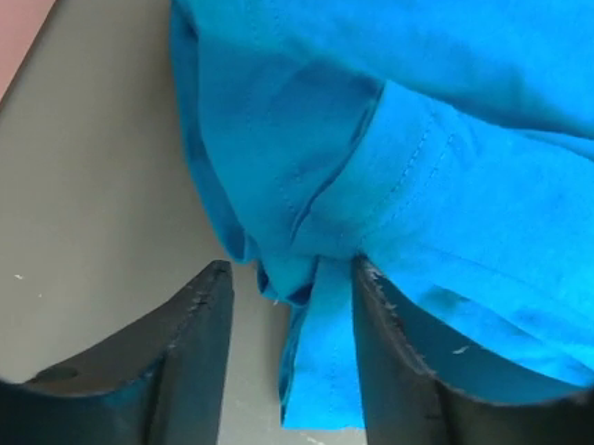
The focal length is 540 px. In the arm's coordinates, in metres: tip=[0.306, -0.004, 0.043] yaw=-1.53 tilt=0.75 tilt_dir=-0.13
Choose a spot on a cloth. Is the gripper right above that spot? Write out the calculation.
Cloth: at (482, 114)
Spot straight below the gripper: (286, 267)
Gap right in the image ≈ 0.064 m
Gap up in the image ≈ 0.043 m
Image right, in the arm's axes = (cos(yaw), sin(yaw)) = (cos(-1.53), sin(-1.53)) = (0.041, -0.999)
Image up, in the arm's axes = (-sin(yaw), cos(yaw)) = (0.999, 0.041)
Move = gap right × image right + gap up × image up = 0.064 × (0.041, -0.999) + 0.043 × (0.999, 0.041) = (0.046, -0.062) m
Goal = tip + move = (0.306, -0.004) + (0.046, -0.062) = (0.352, -0.066) m
Length of the move = √(0.046² + (-0.062)²) = 0.077 m
Lined up (within 0.02 m)? 0.077 ≥ 0.02, so no
